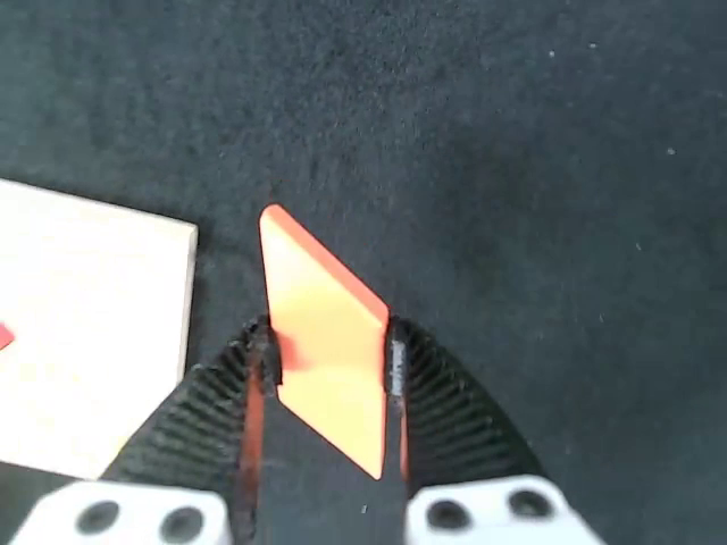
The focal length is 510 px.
Prompt: closest to cam between the point at <240, 281> and the point at <400, 65>?
Response: point at <400, 65>

Prompt: closest to cam between the point at <389, 74> and the point at <446, 471>?
Response: point at <446, 471>

Prompt: I want to know how far the point at <474, 242> is from the camera. (in cm) Digits only.
Response: 16.9

Prompt: Estimate how far from the lens the point at <245, 206> is. (in cm) Digits only.
Response: 16.6

Prompt: From this vantage point, how far off is the point at <301, 76>? (in cm) Digits only.
Response: 14.9

Prompt: I need the actual distance from the point at <400, 65> to the point at <474, 242>, not the on-screen one. (in cm) Digits only.
Response: 6.0

Prompt: Compute the norm of the vector from the point at <245, 206> to the point at <446, 471>. (in cm) Digits only.
Response: 10.9

